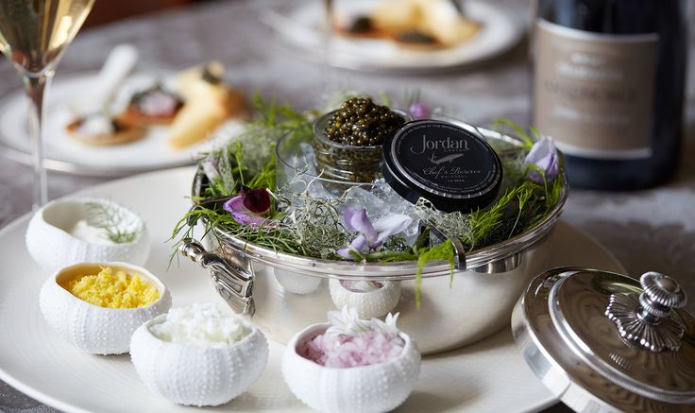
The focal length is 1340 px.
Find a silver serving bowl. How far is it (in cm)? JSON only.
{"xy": [324, 289], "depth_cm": 77.0}
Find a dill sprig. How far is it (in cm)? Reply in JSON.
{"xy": [111, 222], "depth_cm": 89.8}
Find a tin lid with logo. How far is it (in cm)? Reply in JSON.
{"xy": [442, 165], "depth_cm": 80.1}
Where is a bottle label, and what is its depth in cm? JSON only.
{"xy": [595, 91], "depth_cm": 101.7}
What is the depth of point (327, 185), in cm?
81.8
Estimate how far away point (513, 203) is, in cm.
82.4
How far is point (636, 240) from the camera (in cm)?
98.3
